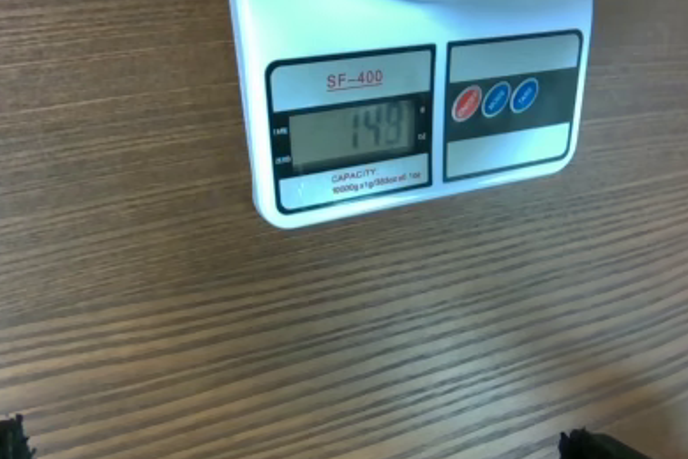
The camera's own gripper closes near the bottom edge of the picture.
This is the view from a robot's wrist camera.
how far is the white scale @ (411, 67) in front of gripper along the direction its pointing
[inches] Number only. 6.0
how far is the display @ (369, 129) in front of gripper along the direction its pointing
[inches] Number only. 5.6
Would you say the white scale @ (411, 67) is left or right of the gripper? right
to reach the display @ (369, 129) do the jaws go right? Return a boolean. True
